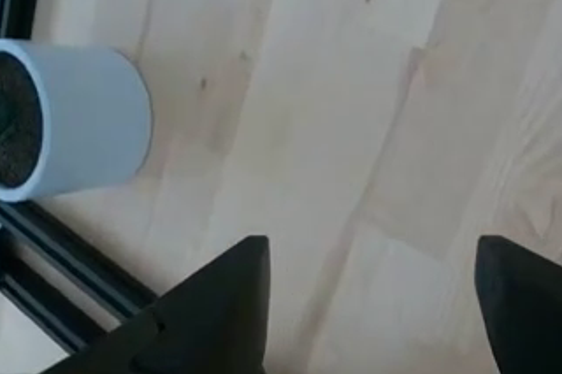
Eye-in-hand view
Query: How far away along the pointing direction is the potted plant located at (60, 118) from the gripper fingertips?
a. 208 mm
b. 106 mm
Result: a
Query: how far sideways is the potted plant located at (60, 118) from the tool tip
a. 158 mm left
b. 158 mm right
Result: a
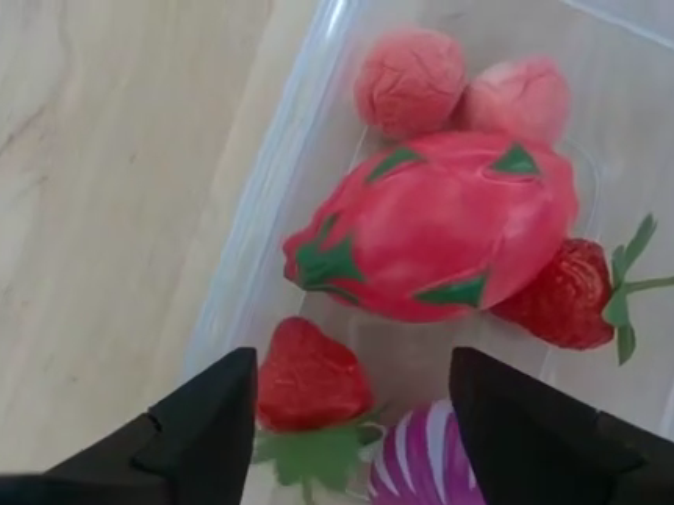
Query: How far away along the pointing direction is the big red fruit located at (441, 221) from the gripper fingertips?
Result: 14 mm
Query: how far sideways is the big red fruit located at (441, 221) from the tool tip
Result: 18 mm right
